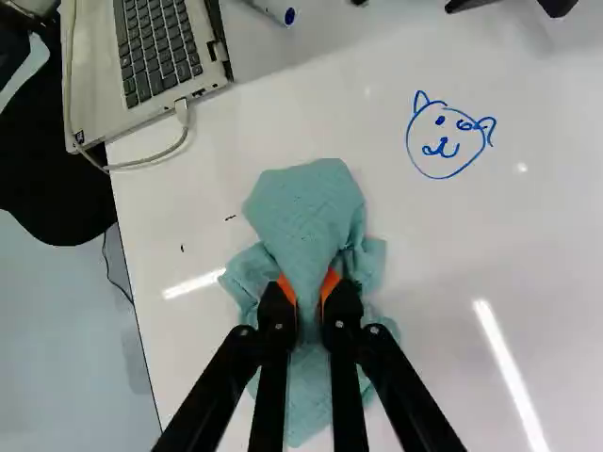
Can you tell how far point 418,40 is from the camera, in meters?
0.236 m
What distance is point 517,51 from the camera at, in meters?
0.219 m
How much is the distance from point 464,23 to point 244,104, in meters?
0.253 m
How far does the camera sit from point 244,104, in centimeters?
25.5 cm
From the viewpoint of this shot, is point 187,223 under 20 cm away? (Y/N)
N
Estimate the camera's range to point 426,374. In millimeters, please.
191 mm
